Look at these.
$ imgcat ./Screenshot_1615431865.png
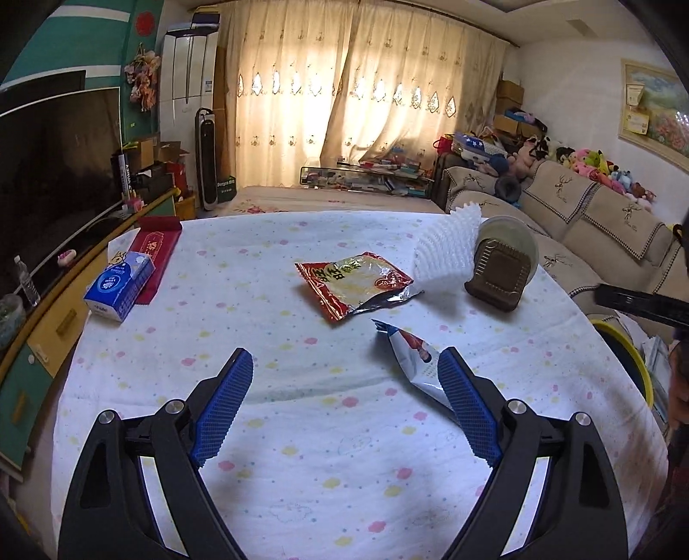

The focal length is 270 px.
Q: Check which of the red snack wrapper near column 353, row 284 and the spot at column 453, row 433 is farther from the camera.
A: The red snack wrapper near column 353, row 284.
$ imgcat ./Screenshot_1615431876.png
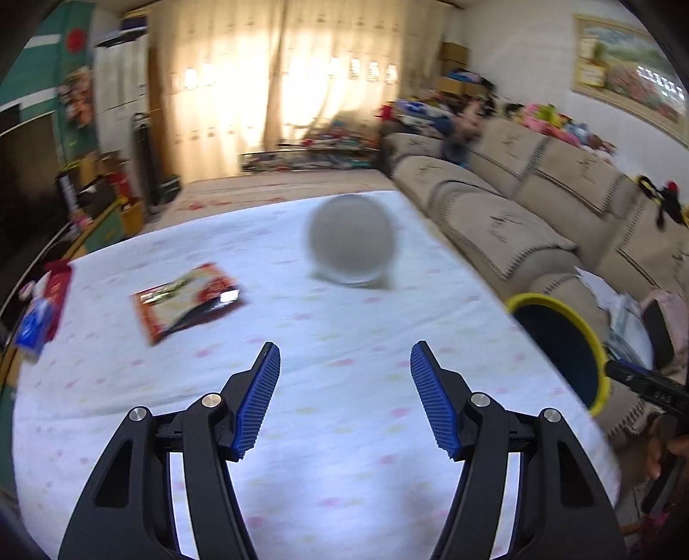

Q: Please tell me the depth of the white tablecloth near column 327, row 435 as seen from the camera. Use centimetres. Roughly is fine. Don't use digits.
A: Sixteen centimetres.
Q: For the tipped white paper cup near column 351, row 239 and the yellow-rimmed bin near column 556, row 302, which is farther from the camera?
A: The yellow-rimmed bin.
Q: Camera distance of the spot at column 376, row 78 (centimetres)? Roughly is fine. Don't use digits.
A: Two hundred five centimetres.
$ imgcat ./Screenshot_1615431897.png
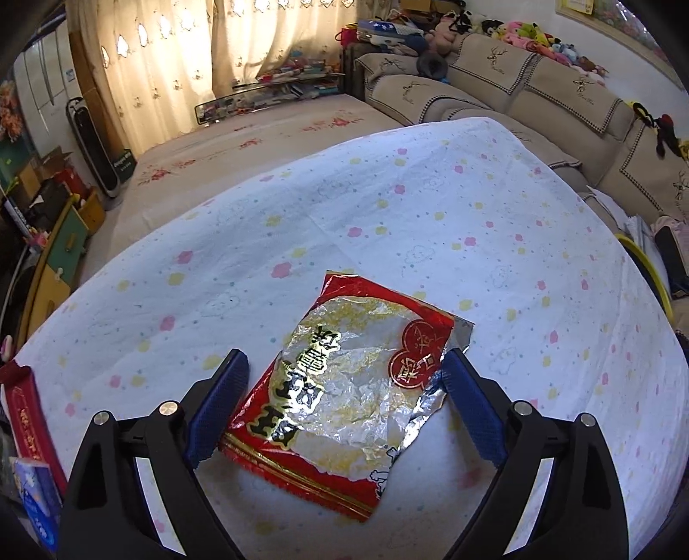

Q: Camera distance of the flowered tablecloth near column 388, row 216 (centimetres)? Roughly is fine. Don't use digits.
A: Sixteen centimetres.
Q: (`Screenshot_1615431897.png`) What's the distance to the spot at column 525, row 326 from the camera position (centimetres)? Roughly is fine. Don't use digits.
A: Thirteen centimetres.
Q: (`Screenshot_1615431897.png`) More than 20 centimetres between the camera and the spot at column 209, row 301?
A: No.
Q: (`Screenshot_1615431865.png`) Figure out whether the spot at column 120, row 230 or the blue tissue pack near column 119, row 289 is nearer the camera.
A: The blue tissue pack near column 119, row 289.
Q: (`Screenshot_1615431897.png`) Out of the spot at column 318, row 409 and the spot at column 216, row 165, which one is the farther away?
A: The spot at column 216, row 165.
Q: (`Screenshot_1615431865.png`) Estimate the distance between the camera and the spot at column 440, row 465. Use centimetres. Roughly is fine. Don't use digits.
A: Thirteen centimetres.
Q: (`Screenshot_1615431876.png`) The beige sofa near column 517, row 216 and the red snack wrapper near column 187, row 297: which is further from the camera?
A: The beige sofa.
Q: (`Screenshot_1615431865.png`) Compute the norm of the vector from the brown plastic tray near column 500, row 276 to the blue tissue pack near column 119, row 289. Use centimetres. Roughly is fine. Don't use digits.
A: Thirty-eight centimetres.
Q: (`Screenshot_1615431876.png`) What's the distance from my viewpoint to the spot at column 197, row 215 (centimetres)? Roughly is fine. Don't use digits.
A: One hundred fifty-two centimetres.
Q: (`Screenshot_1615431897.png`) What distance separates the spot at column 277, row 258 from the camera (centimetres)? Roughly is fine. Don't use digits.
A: Fifteen centimetres.
